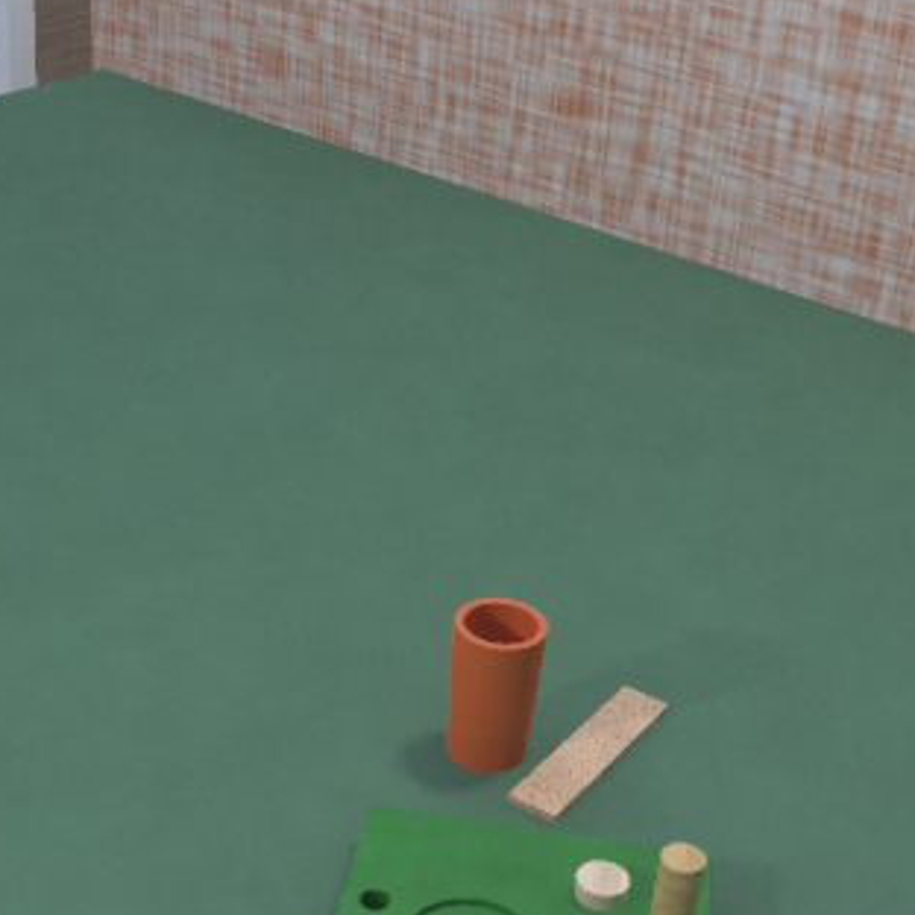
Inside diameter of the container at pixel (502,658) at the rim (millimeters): 29 mm
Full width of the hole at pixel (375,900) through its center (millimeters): 11 mm
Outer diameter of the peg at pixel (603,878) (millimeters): 19 mm
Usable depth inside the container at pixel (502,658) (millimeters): 53 mm
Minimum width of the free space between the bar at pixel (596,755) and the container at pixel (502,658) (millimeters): 8 mm
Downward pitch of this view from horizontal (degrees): 27°
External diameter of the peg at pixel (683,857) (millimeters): 15 mm
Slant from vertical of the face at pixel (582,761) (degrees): 89°
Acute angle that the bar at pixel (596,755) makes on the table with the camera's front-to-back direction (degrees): 30°
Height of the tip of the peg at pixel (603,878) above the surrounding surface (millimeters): 7 mm
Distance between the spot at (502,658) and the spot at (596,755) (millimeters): 69 mm
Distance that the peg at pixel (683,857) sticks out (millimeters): 49 mm
